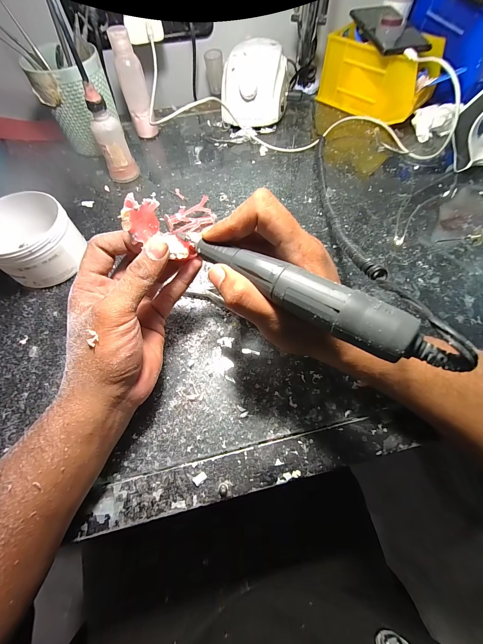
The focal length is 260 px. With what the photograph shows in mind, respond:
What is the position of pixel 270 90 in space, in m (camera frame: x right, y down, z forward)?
(0.047, -0.369, 0.412)

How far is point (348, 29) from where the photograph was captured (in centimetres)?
43.6

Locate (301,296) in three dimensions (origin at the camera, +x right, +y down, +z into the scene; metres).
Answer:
(0.034, -0.014, 0.144)

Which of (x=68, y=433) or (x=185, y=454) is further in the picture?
(x=185, y=454)

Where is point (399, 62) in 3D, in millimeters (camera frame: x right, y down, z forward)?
(233, -383, 383)

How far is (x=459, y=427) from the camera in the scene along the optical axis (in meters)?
0.188

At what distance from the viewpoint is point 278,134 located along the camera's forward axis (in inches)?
17.57

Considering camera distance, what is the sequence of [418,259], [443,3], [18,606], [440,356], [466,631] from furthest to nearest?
[466,631] → [443,3] → [418,259] → [18,606] → [440,356]

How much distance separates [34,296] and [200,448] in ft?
0.848

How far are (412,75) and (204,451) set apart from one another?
57.8 cm

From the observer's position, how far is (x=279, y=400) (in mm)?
243

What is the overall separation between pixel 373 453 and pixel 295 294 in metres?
0.172

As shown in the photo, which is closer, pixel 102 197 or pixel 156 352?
pixel 156 352

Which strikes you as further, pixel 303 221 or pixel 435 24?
pixel 435 24

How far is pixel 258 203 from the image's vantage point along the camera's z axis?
152 millimetres

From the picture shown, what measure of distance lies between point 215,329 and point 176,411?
0.294 ft

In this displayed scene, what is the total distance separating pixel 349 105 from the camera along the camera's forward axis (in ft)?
1.532

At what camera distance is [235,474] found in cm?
21.9

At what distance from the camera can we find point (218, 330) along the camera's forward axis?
0.277m

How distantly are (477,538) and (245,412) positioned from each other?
103.3 centimetres

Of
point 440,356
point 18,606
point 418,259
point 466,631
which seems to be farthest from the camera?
point 466,631

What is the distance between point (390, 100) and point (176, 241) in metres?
0.473

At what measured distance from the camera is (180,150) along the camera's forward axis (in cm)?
43.1
